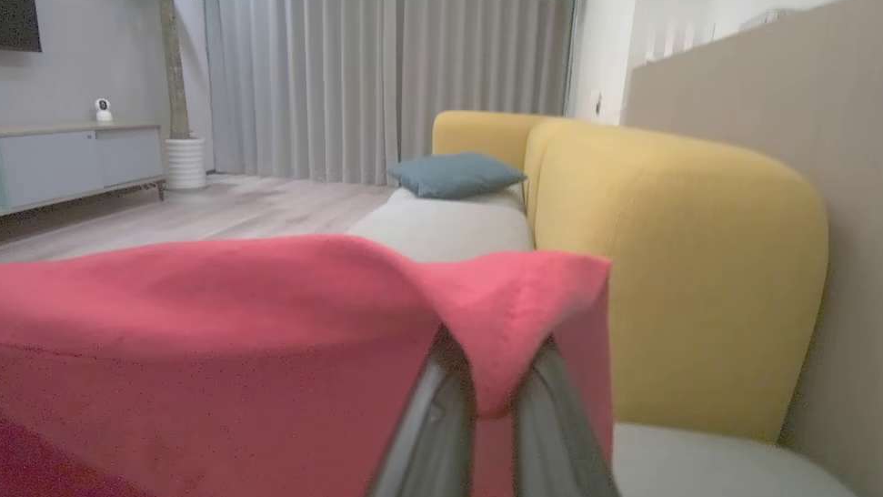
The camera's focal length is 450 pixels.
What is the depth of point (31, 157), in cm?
200.1
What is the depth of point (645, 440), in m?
0.50
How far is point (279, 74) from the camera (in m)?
3.73
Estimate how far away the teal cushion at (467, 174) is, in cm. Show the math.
True span ≈ 51.1 cm
Endpoints: (398, 180), (520, 171)
Span in the image = √((520 - 398)² + (180 - 171)²) = 122 px
Distance from the camera = focal length × true span / span in the image = 450 × 51.1 / 122 = 188.5 cm
